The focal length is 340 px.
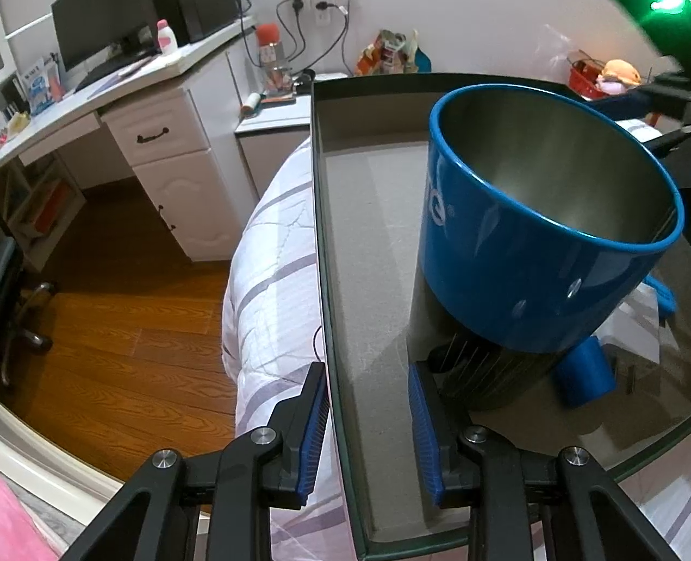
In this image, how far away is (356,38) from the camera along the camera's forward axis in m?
0.923

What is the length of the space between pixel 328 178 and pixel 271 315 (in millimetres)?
114

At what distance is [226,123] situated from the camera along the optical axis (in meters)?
0.834

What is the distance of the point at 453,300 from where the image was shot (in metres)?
0.080

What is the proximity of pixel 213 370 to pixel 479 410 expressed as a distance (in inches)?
35.95

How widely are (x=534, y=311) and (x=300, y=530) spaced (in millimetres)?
137

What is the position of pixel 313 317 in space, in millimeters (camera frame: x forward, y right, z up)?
(165, -16, -19)

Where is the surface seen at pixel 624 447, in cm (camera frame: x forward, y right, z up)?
(10.5, 13.4, -8.2)

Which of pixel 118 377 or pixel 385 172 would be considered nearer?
pixel 385 172

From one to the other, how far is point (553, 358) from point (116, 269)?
155.2 centimetres

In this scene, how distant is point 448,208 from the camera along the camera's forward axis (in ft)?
0.211

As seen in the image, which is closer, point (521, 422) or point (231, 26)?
point (521, 422)

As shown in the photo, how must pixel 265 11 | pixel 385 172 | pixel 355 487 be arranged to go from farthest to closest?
pixel 265 11 > pixel 385 172 > pixel 355 487

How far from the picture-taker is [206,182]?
859 millimetres

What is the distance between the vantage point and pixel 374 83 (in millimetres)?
227

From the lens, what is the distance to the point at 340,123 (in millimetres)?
245

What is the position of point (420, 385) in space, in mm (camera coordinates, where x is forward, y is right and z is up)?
(101, 24, -34)

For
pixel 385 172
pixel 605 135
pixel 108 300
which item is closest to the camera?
pixel 605 135

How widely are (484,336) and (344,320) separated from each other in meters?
0.093

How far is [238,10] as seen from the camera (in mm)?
795

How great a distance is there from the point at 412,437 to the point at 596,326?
9.0cm

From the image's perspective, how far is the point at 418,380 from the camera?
0.342 ft

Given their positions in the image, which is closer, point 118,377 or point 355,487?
point 355,487
